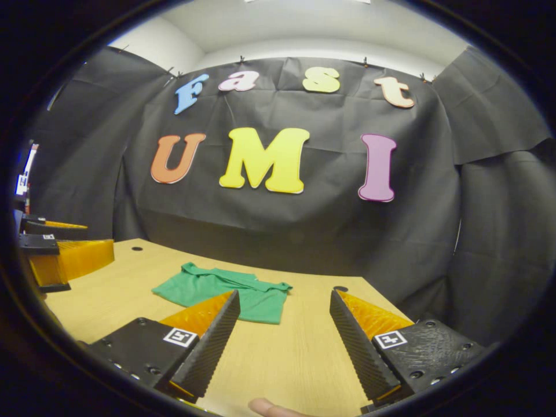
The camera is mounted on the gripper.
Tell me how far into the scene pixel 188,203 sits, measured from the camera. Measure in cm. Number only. 74.7
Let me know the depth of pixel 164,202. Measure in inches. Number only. 30.1
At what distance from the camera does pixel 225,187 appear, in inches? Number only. 28.9
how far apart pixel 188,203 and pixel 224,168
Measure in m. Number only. 0.233
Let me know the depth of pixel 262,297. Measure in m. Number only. 0.466
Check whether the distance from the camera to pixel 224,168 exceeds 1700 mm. No.
